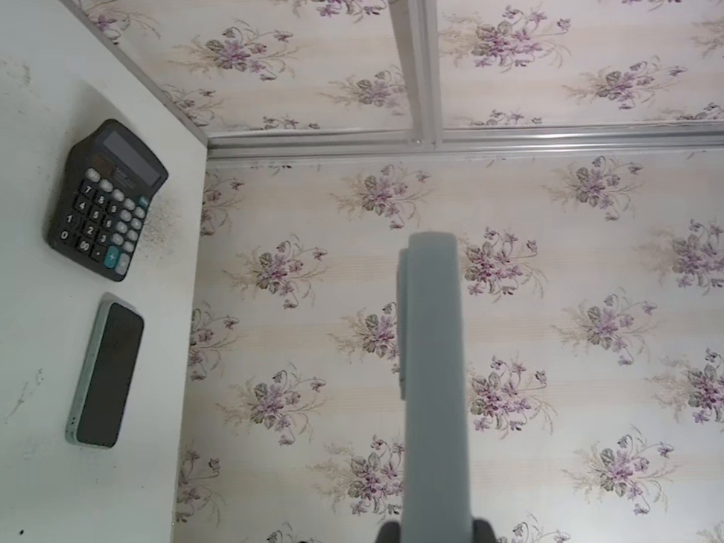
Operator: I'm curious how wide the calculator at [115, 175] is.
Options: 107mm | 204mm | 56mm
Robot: 107mm
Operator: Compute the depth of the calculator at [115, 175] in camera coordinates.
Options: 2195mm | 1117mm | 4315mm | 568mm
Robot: 568mm
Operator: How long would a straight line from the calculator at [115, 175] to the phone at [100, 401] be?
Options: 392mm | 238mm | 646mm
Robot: 238mm
